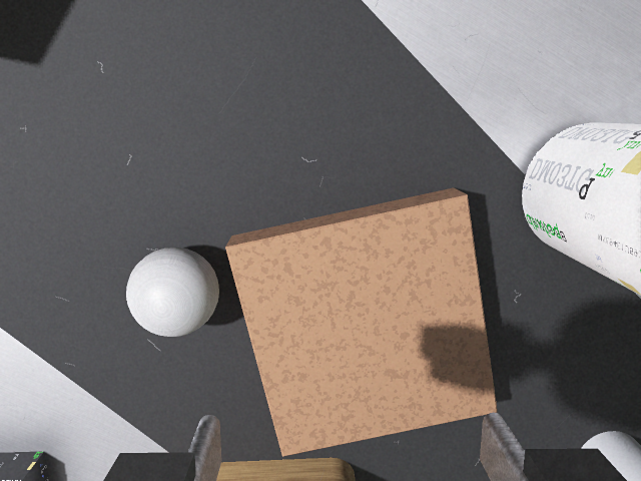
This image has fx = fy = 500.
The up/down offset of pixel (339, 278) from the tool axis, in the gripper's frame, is 0.8 cm up.
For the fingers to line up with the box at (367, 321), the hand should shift 1.7 cm right.
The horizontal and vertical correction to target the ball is 7.1 cm left and 0.8 cm up.
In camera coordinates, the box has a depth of 24.4 cm.
